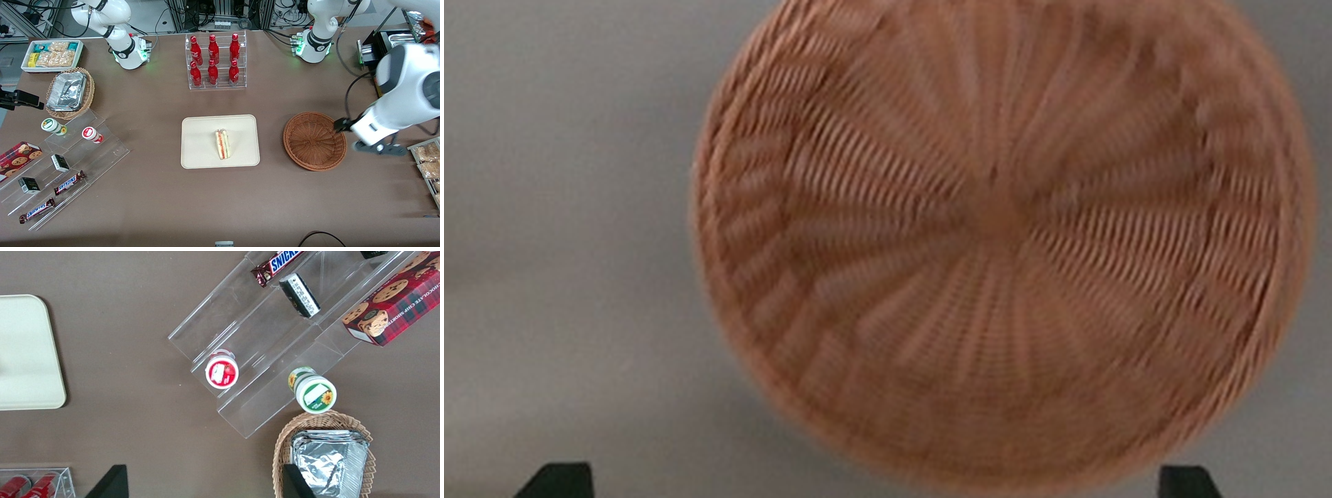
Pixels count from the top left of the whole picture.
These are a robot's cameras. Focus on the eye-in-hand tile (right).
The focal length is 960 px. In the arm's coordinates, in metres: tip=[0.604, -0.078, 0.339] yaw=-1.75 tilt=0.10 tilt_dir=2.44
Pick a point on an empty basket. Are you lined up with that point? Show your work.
Empty basket: pixel (1005, 202)
Spot straight below the gripper: (959, 116)
Error right in the picture ≈ 0.024 m
Error up in the picture ≈ -0.047 m
Picture right, in the arm's axes = (cos(yaw), sin(yaw)) = (cos(-1.75), sin(-1.75)) = (-0.178, -0.984)
Picture up, in the arm's axes = (-sin(yaw), cos(yaw)) = (0.984, -0.178)
Move = error right × picture right + error up × picture up = 0.024 × (-0.178, -0.984) + (-0.047) × (0.984, -0.178) = (-0.051, -0.015) m
Goal = tip + move = (0.604, -0.078) + (-0.051, -0.015) = (0.553, -0.093) m
Distance to move = √((-0.051)² + (-0.015)²) = 0.053 m
Lined up (within 0.02 m)? 0.053 ≥ 0.02, so no
